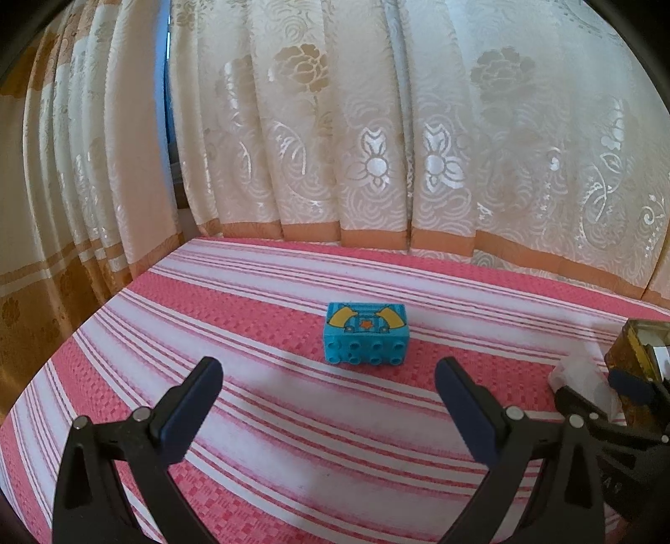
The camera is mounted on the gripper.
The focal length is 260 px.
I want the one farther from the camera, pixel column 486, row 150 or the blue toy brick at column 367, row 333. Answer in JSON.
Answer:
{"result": "pixel column 486, row 150"}
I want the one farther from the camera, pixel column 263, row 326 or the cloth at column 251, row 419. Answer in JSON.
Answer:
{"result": "pixel column 263, row 326"}
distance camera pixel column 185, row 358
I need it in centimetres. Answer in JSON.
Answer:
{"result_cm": 20.2}
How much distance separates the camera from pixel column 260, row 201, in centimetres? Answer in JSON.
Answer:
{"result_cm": 36.8}
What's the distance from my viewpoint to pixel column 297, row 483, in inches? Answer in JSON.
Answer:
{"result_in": 4.6}
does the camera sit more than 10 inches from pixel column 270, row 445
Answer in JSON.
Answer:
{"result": false}
